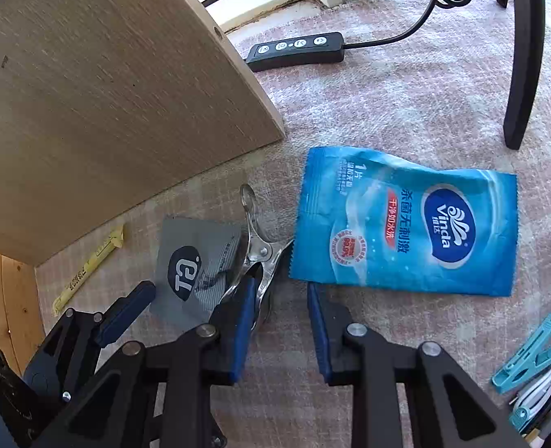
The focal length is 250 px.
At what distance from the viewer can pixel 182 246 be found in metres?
0.17

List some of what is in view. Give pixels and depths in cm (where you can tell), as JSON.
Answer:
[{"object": "tripod leg", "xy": [521, 47]}, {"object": "blue Vinda wipes pack", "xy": [402, 227], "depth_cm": 10.9}, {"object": "cable remote", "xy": [296, 49]}]

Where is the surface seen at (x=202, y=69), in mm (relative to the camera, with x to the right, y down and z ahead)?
(-34, -70, 96)

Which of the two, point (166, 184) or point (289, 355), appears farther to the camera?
point (166, 184)

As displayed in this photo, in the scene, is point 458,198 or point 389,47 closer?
point 458,198

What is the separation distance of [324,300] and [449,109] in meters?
0.13

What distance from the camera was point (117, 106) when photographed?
10.4cm

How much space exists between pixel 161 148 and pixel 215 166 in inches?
1.62

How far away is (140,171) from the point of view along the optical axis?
16.2 cm

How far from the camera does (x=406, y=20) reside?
11.9 cm

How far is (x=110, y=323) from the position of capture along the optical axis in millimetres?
125

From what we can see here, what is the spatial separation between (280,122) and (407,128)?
2.96 inches

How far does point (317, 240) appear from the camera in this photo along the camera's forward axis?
119mm

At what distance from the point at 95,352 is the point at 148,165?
0.13 m

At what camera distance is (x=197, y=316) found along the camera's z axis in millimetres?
156

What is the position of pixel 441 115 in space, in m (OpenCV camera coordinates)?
(0.095, -0.062, 0.111)

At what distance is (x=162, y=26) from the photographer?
0.07 meters

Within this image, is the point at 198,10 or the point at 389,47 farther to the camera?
the point at 389,47
